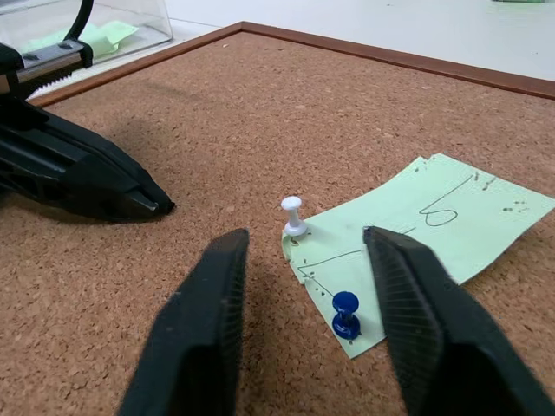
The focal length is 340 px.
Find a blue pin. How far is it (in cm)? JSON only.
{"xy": [346, 313], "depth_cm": 8.8}
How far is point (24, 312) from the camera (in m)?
0.108
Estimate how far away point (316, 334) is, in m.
0.094
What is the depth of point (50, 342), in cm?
10.0
